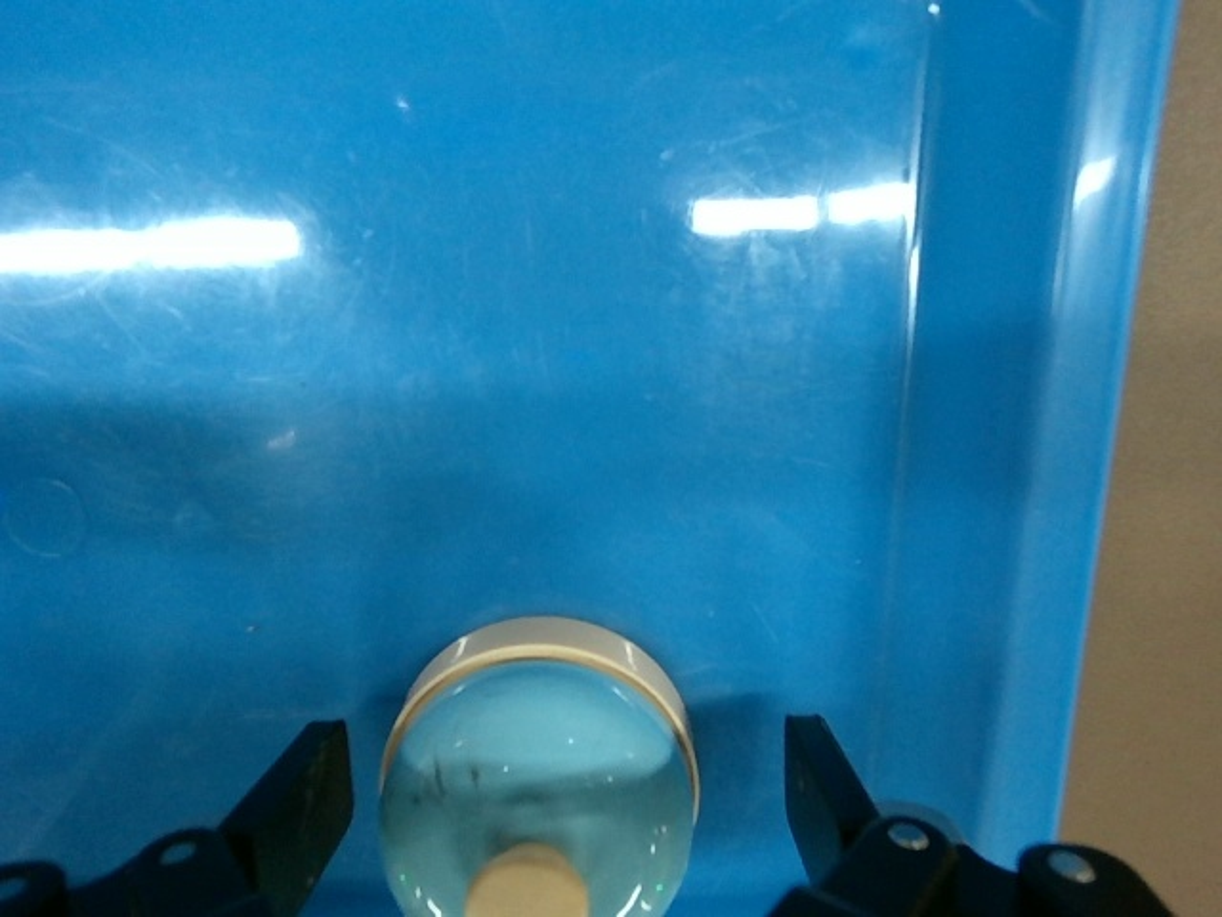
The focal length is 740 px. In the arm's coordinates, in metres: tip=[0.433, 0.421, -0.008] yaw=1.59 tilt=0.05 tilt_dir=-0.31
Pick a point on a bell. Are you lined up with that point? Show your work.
Bell: at (539, 784)
Going straight down, the gripper lands at: (566, 730)
Offset right in the picture: about -0.002 m
Offset up in the picture: about 0.011 m (measured parallel to the ground, though from here the point appears below the landing spot)
Picture right, in the arm's axes = (cos(yaw), sin(yaw)) = (cos(1.59), sin(1.59)) = (-0.019, 1.000)
Picture up, in the arm's axes = (-sin(yaw), cos(yaw)) = (-1.000, -0.019)
Move = offset right * picture right + offset up * picture up = -0.002 * (-0.019, 1.000) + 0.011 * (-1.000, -0.019) = (-0.011, -0.002) m
Target = tip + move = (0.433, 0.421) + (-0.011, -0.002) = (0.422, 0.419) m
Distance to move = sqrt((-0.011)^2 + (-0.002)^2) = 0.011 m
Lined up (within 0.02 m)? 0.011 < 0.02, so yes
